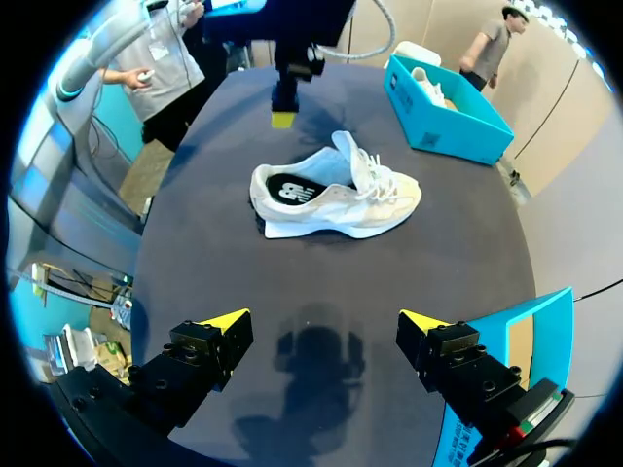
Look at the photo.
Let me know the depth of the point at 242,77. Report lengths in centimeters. 60.7 centimeters
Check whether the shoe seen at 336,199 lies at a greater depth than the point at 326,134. no
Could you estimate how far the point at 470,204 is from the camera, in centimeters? 38.7 centimeters
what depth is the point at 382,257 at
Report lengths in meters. 0.338 meters
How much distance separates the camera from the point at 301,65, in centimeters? 10.6 centimeters
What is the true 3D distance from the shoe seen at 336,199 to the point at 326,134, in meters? 0.268 meters
